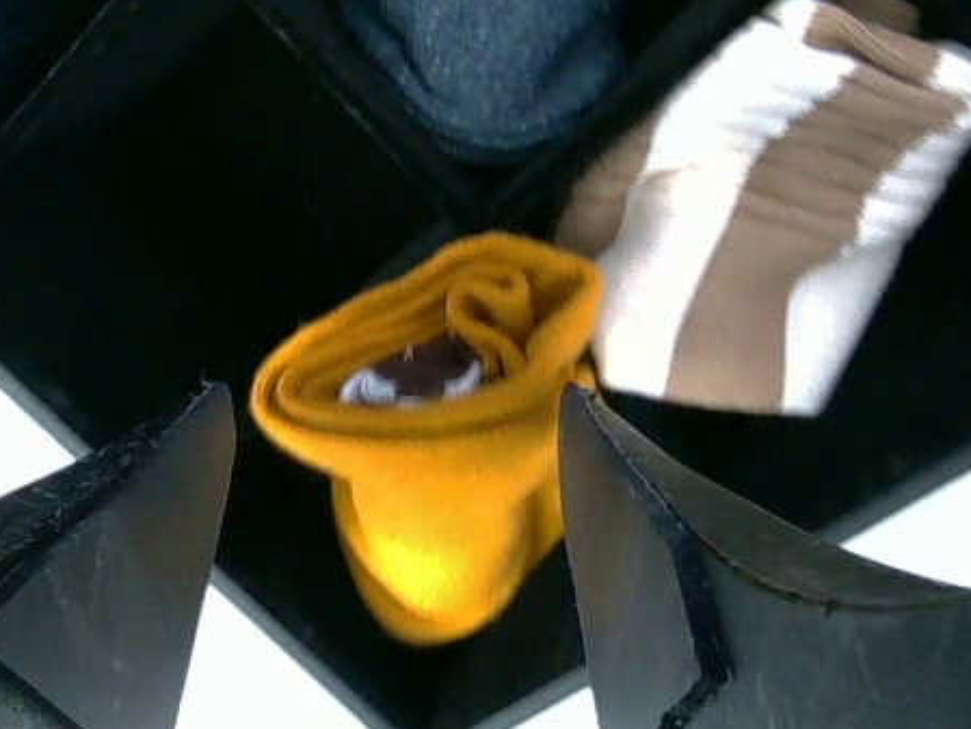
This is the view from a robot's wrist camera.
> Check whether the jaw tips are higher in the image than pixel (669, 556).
Yes.
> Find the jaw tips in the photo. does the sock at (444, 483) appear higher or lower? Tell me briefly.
The sock at (444, 483) is lower in the photo.
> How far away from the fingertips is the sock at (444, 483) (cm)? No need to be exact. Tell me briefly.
Something like 2 centimeters.
